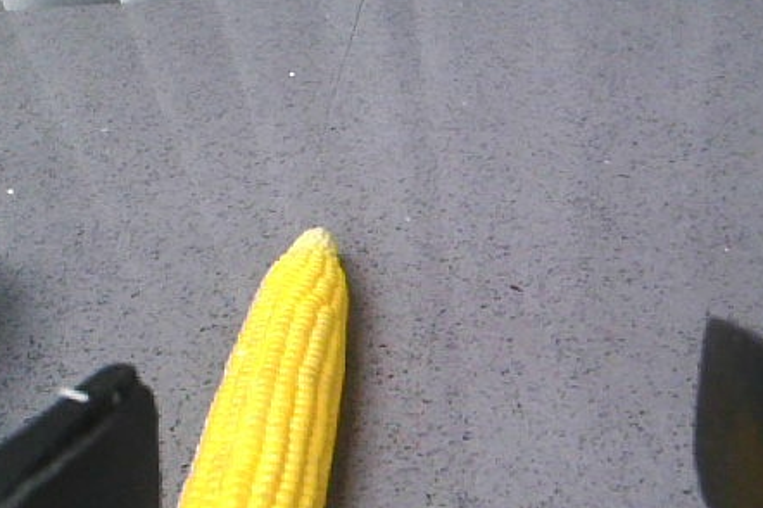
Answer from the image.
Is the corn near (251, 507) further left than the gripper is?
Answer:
yes
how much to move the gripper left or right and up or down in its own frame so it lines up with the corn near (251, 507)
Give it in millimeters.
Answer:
left by 60 mm, down by 133 mm
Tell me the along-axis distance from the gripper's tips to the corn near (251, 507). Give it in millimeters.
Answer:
approximately 135 mm
